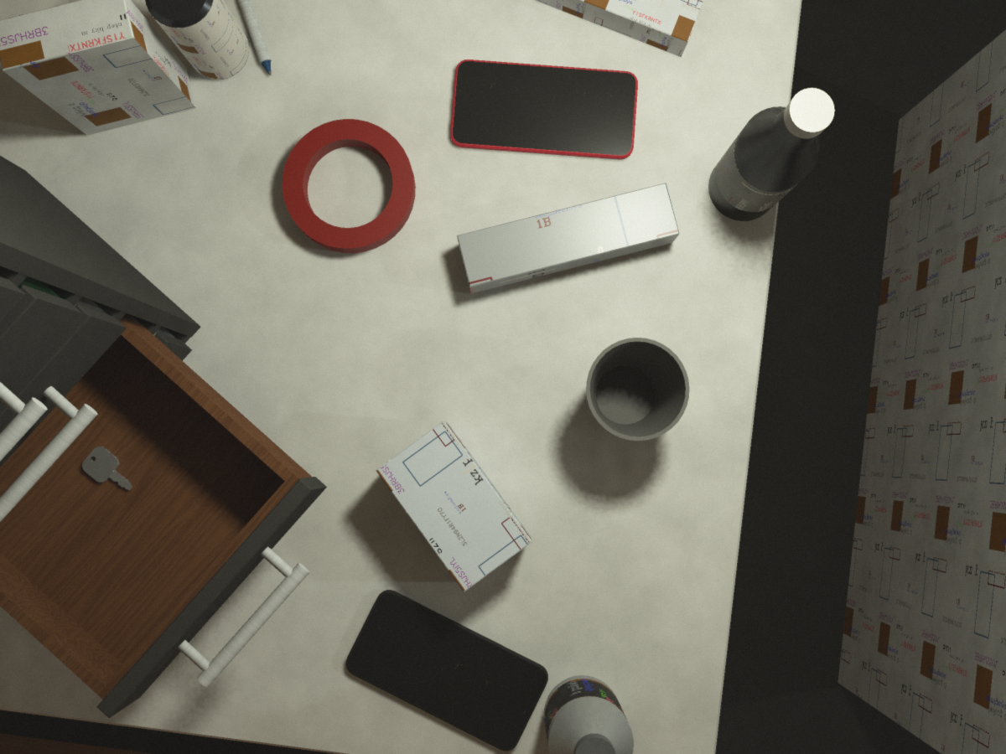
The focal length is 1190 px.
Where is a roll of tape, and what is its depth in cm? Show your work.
Location: (331, 142)
Opposite edges: (319, 126), (379, 245)
Size in the image = √((379 - 319)² + (245 - 126)²) = 133 px
Physical size ≈ 11.5 cm
Distance = focal length × physical size / size in the image = 1190 × 11.5 / 133 = 102.9 cm
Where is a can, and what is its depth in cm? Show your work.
Location: (204, 34)
Opposite edges: (178, 47), (227, 7)
Size in the image = √((227 - 178)² + (47 - 7)²) = 63 px
Physical size ≈ 5.1 cm
Distance = focal length × physical size / size in the image = 1190 × 5.1 / 63 = 96.3 cm
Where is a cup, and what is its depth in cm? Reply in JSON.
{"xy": [637, 389], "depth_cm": 101.4}
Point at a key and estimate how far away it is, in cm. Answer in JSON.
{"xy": [104, 467], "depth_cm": 90.8}
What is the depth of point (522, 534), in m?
0.937
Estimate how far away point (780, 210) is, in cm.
184.3
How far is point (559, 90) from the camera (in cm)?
102.7
